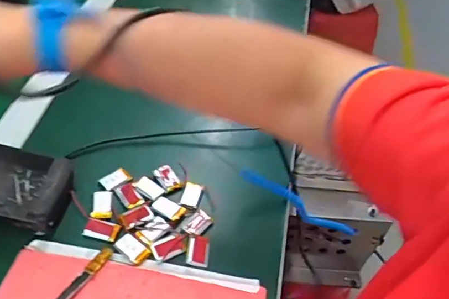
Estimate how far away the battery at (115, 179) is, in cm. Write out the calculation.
Opposite edges: (102, 187), (128, 172)
Physical span ~ 3.1 cm
Span in the image = sqrt((128 - 102)**2 + (187 - 172)**2) = 30 px
Focal length ~ 440 px
Distance from the camera = focal length * physical span / span in the image = 440 * 3.1 / 30 = 45.5 cm
